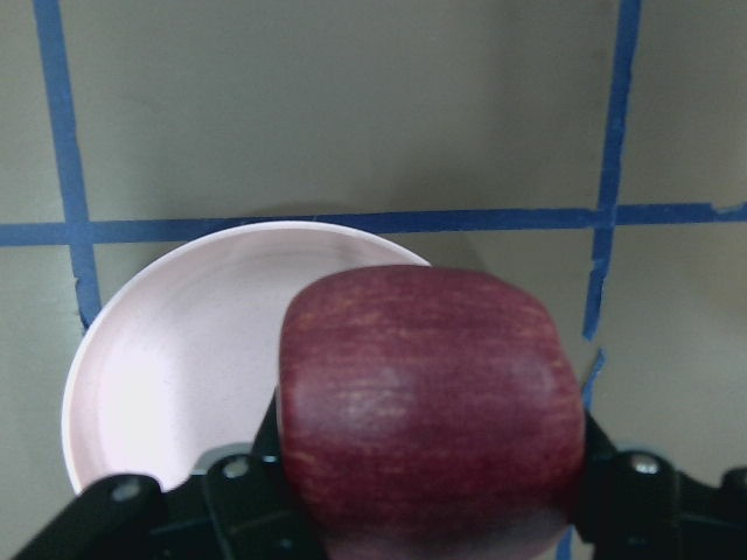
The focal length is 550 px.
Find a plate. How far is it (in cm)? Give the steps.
Pixel: (172, 378)
Edge pixels: (70, 479), (327, 224)
Span in the image = √((327 − 70)² + (479 − 224)²) = 362 px
Real span ≈ 15.9 cm
Distance from the camera = focal length × real span / span in the image = 550 × 15.9 / 362 = 24.2 cm
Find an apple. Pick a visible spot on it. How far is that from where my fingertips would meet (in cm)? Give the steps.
Where the fingertips would meet: at (422, 410), depth ≈ 15.9 cm
Apple: at (432, 408), depth ≈ 10.6 cm
Forward = object depth − fingertip depth = 10.6 − 15.9 = -5.3 cm
Right of the fingertips ≈ -0.2 cm
Down from the fingertips ≈ -1.3 cm
Distance = √(forward² + right² + down²) = √((-5.3)² + (-0.2)² + (-1.3)²) = 5.5 cm
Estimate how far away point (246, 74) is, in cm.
22.9
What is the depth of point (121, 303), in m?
0.22
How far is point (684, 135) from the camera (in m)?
0.26
